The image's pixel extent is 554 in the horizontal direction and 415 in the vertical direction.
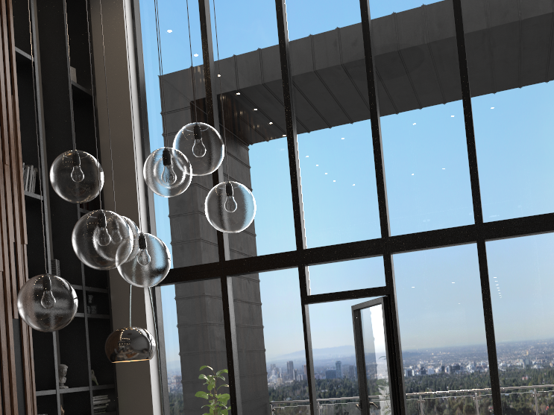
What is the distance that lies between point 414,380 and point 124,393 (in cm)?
304

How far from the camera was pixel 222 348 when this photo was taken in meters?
6.74

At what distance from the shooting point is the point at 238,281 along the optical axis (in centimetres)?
683

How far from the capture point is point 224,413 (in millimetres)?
6591

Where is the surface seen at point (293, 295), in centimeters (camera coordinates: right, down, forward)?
(17, 89, 659)

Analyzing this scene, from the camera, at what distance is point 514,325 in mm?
5821

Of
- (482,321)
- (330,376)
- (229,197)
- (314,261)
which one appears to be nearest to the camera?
(229,197)

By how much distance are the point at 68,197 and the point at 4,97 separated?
10.8 ft

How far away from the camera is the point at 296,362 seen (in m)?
6.44

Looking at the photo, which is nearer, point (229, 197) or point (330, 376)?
point (229, 197)

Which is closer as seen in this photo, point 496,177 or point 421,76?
point 496,177

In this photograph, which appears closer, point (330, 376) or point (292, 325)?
point (292, 325)

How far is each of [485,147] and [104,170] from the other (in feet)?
13.0

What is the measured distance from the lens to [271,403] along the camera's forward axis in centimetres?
644

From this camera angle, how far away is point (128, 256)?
2627 mm

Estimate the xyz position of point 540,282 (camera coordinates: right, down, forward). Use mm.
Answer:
(2350, 662, 5829)

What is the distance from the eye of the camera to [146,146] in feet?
24.5

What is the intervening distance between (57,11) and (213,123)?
200cm

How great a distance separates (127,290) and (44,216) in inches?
47.8

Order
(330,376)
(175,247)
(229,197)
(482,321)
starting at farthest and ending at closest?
(330,376) → (175,247) → (482,321) → (229,197)

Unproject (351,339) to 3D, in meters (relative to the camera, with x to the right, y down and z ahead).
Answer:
(2.77, 4.84, 23.79)

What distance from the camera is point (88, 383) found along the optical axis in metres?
6.36

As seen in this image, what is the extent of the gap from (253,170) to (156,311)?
182cm
